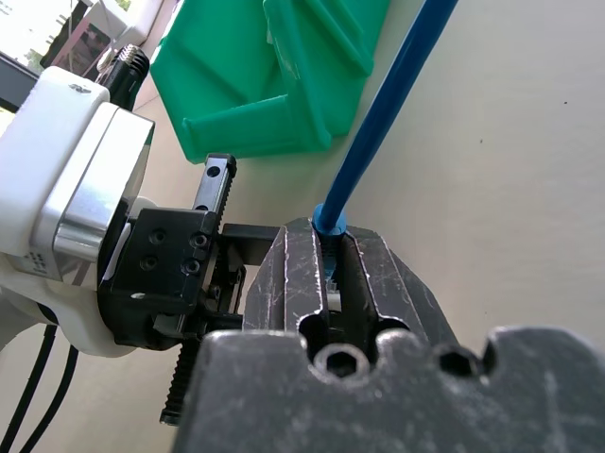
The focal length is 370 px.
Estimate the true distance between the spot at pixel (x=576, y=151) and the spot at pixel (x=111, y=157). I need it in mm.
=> 144
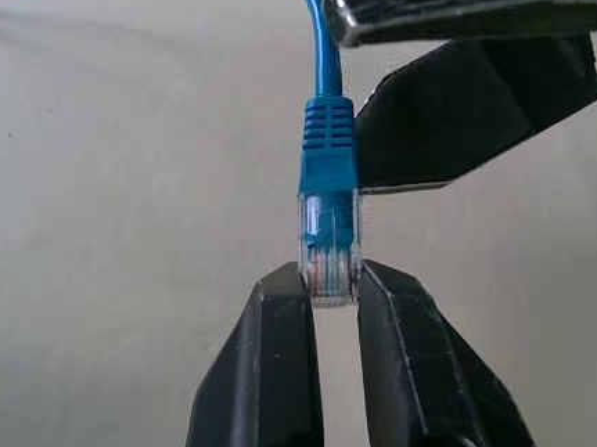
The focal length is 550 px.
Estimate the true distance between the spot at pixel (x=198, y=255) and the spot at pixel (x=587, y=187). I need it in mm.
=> 139
